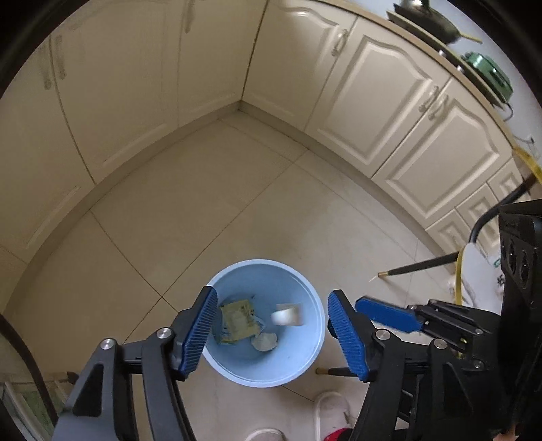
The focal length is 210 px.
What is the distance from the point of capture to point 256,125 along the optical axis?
40.80 inches

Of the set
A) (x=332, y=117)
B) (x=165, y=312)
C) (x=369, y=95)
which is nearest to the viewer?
(x=165, y=312)

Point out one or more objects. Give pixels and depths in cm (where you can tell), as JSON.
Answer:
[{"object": "green pan", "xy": [488, 76]}, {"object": "round pale-blue plastic bin", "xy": [305, 359]}, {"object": "pale grey-white scrap", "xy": [264, 342]}, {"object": "dark wok", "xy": [430, 20]}, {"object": "cream tiled kitchen floor", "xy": [203, 189], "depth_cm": 77.3}, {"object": "crumpled yellow-green wrapper", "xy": [238, 319]}]

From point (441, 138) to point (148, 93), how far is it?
109.3 cm

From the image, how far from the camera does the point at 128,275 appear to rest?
0.55 meters

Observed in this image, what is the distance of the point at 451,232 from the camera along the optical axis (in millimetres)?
825

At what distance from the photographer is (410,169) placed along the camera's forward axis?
0.80 m

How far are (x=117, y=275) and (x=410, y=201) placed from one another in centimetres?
127.3

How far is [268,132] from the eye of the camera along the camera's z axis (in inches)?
40.55

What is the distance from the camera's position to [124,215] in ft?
2.08

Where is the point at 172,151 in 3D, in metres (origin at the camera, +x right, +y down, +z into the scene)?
(-0.439, -0.368, 0.813)

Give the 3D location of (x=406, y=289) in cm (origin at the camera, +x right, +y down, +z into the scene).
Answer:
(59.4, 23.7, 79.2)

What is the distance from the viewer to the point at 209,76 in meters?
0.64

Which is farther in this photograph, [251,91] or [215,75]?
[251,91]

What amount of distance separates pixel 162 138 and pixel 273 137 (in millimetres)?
558

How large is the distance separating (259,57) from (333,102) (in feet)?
1.46

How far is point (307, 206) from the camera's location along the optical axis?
854 mm

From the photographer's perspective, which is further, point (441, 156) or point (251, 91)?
point (251, 91)
